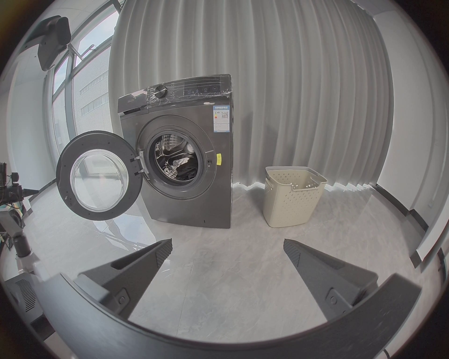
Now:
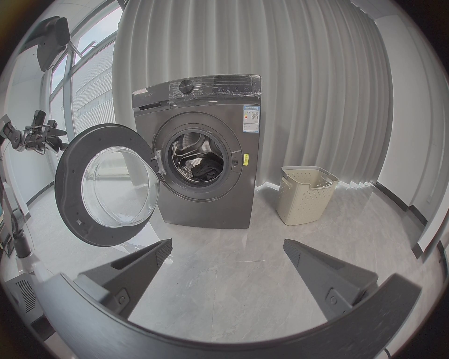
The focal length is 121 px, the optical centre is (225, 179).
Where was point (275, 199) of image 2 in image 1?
[262, 200]
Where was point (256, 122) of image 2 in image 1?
[227, 121]
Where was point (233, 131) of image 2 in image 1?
[205, 132]
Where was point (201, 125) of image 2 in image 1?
[175, 127]
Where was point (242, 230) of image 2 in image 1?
[223, 229]
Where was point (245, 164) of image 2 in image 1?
[218, 164]
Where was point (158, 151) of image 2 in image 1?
[141, 152]
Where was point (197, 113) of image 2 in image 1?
[172, 115]
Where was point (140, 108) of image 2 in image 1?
[124, 113]
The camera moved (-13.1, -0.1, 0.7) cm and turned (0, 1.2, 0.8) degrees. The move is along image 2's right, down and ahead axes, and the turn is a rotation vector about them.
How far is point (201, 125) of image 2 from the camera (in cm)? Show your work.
In image 1: (175, 127)
Lens distortion: too large to triangulate
Depth by eye ≈ 47.8 cm
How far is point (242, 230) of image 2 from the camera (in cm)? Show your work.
In image 1: (223, 229)
Lens distortion: small
With the camera's turn undone = (223, 229) rotated by (0, -1.2, -0.8) degrees = (221, 229)
Shift in x = 221 - 242 = -21 px
Pixels from centre = 221 - 225 = -4 px
Depth = (focal length × move right - pixels from centre × move ahead) / shift = (121 × (-13.1) - (-4) × 0.7) / (-21) = (-1585.1 - (-2.8)) / (-21) = -1582.3 / (-21) = 75.3 cm
